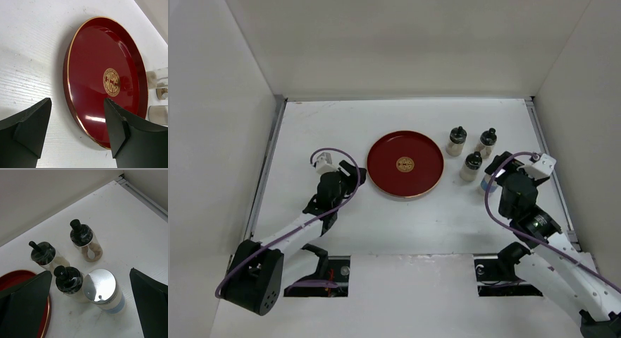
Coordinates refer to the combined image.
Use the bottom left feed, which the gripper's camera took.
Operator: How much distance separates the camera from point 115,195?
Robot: approx. 21.5 inches
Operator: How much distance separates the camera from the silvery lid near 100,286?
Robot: approx. 8.5 inches
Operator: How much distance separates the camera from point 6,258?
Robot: approx. 23.0 inches
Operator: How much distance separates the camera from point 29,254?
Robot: approx. 21.5 inches
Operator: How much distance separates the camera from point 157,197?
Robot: approx. 18.3 inches
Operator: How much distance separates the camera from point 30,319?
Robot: approx. 4.1 inches
